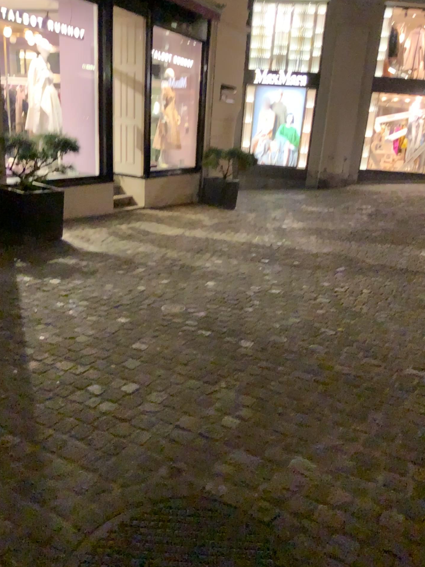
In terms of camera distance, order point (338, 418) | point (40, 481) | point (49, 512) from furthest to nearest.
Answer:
point (338, 418) → point (40, 481) → point (49, 512)

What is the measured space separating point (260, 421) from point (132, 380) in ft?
2.43

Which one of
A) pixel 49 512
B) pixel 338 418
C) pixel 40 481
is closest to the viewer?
pixel 49 512

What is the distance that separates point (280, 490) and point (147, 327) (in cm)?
175

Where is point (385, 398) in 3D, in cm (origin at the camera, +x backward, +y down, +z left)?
(-244, 59, -89)

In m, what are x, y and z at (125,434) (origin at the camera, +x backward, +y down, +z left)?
(-2.07, 0.66, 0.38)

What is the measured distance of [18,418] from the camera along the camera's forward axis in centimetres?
216

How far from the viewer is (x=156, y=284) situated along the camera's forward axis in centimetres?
433

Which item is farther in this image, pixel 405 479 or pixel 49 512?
pixel 405 479

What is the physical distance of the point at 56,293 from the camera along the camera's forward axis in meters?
3.95

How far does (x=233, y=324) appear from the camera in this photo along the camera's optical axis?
340 centimetres

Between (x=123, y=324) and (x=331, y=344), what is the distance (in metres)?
1.42

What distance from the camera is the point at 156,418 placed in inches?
86.8

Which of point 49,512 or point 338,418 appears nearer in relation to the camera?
point 49,512

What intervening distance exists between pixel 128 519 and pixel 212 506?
0.97ft

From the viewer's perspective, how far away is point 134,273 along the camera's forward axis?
468cm

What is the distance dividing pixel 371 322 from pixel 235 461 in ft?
6.48

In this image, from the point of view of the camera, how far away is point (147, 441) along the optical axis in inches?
79.9

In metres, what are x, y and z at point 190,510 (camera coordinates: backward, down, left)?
(-1.66, 0.79, 0.08)

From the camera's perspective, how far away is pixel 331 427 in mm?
2180

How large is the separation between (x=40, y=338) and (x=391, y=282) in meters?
3.26

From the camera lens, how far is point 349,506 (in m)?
1.69
